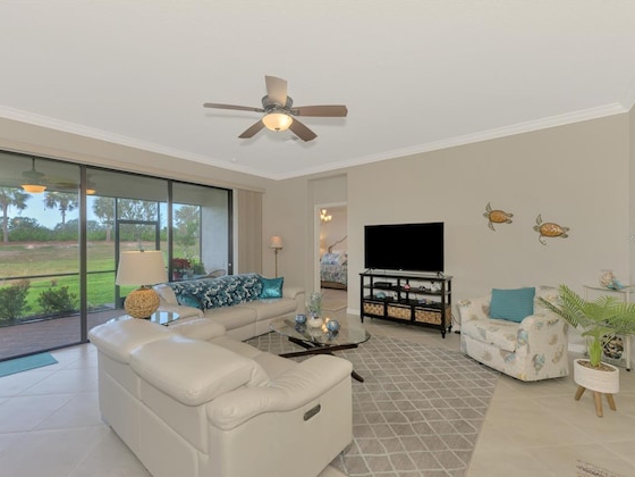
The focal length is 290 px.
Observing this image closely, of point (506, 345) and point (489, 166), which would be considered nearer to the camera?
point (506, 345)

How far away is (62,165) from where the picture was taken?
3.69 meters

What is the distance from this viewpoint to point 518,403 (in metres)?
2.57

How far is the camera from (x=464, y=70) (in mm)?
2623

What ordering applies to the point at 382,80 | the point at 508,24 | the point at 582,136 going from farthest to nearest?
1. the point at 582,136
2. the point at 382,80
3. the point at 508,24

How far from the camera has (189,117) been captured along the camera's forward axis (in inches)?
135

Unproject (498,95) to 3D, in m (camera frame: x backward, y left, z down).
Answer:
(-3.13, -1.86, -1.47)

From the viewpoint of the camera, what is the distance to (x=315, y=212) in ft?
20.7

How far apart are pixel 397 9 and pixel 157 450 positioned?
116 inches

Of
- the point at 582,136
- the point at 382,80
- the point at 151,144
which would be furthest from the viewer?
the point at 151,144

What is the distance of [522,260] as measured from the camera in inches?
158

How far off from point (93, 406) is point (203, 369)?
6.44 feet

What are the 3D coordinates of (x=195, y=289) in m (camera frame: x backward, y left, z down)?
(-3.96, 1.69, 0.69)

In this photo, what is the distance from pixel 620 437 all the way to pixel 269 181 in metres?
5.96

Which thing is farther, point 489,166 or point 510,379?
point 489,166

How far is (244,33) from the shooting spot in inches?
80.7

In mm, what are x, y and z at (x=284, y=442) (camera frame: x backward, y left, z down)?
(-1407, 165, 978)

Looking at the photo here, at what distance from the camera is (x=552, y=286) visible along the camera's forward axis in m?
3.82

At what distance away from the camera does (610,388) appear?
2372 mm

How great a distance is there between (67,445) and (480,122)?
16.7 ft

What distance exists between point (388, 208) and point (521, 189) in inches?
72.2

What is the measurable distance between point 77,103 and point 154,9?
1936mm

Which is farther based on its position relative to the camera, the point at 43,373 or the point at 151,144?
the point at 151,144
